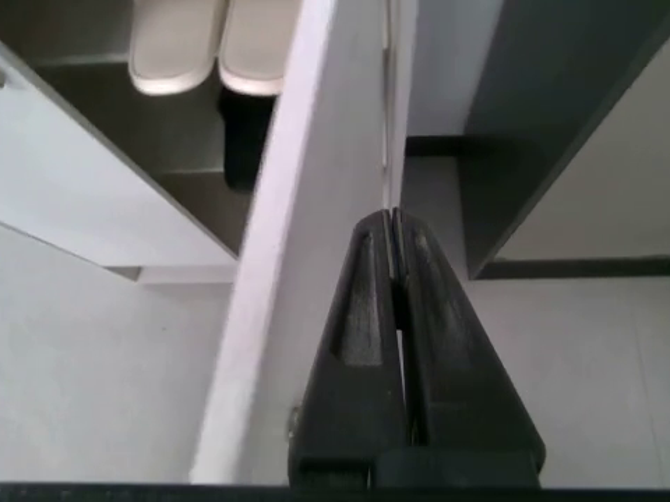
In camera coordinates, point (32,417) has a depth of 107 cm.
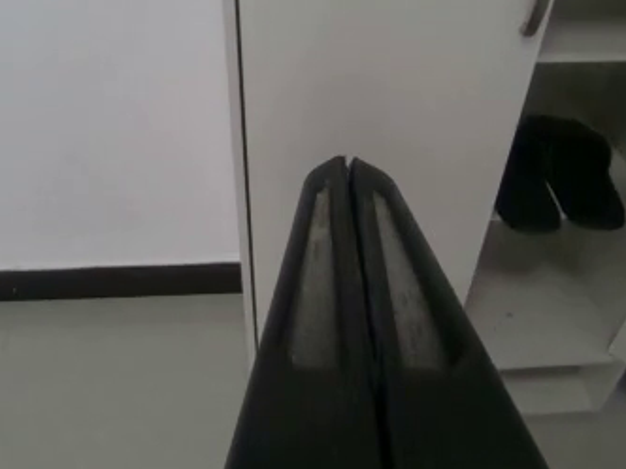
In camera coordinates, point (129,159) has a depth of 99 cm.
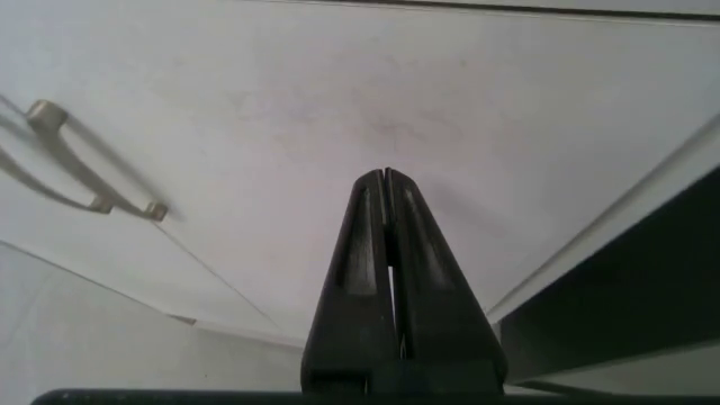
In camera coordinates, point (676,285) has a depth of 37 cm.
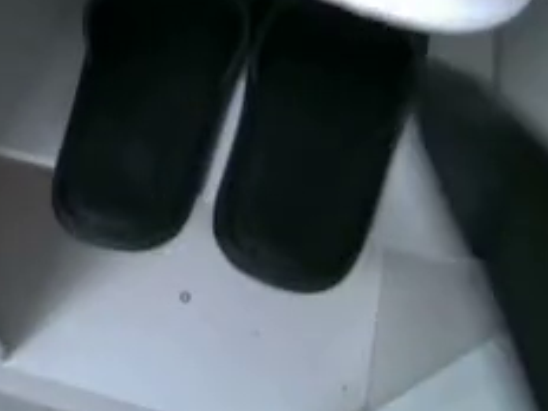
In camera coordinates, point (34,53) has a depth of 45 cm.
